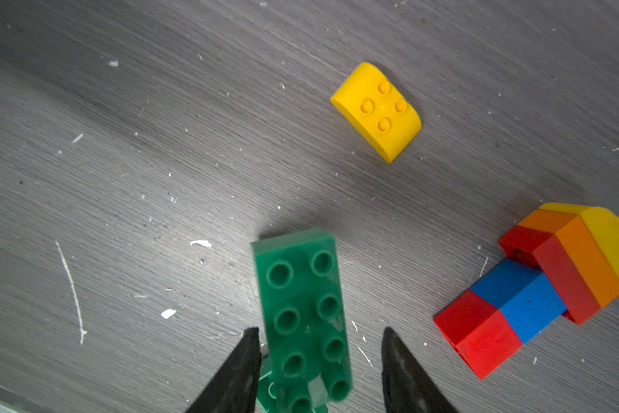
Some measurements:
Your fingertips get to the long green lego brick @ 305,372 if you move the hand 0.009 m to the left, 0.008 m down and 0.008 m back.
